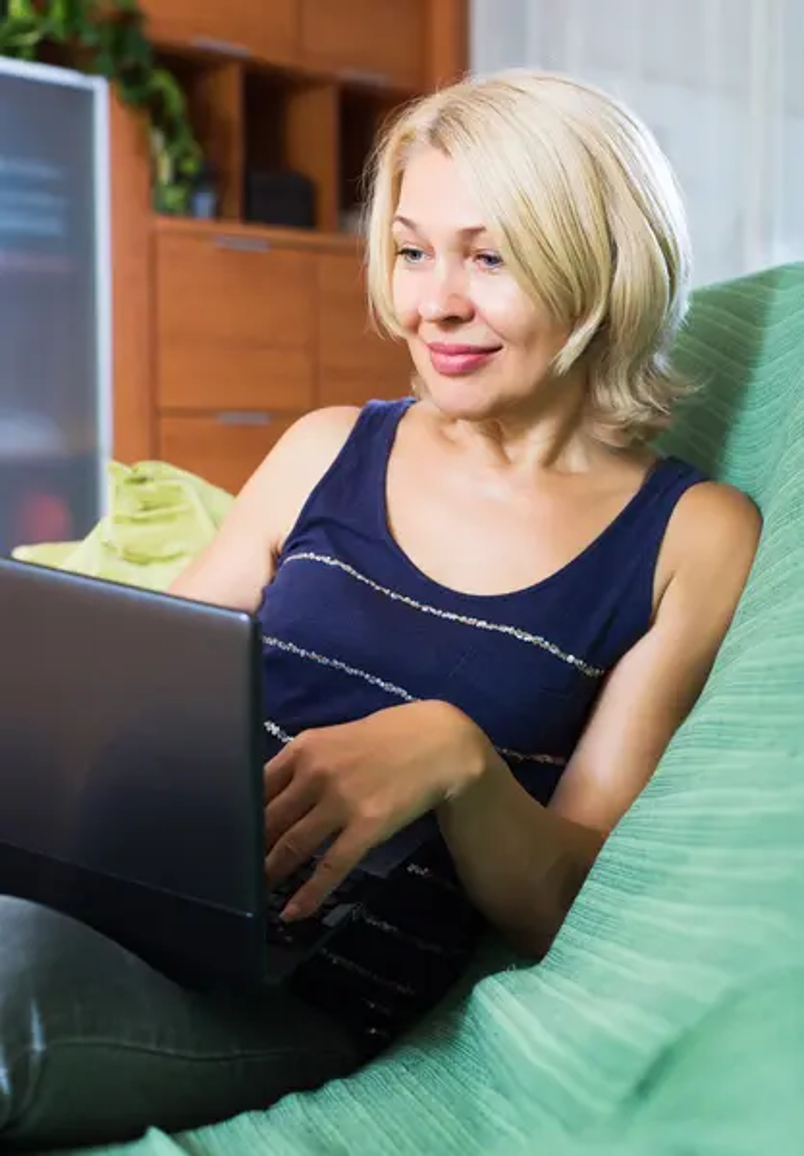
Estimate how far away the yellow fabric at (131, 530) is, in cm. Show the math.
Endpoints: (13, 557), (231, 498)
True size: about 25.1 cm
Size in pixels = sqrt((231 - 13)^2 + (557 - 498)^2) = 226 px
Focal length: about 1370 px
Distance = focal length * true size / size in pixels = 1370 * 25.1 / 226 = 152.2 cm
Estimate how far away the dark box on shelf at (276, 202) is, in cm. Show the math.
Endpoints: (245, 200), (315, 199)
True size: about 18.6 cm
Size in pixels = sqrt((315 - 245)^2 + (200 - 199)^2) = 70 px
Distance = focal length * true size / size in pixels = 1370 * 18.6 / 70 = 364.0 cm
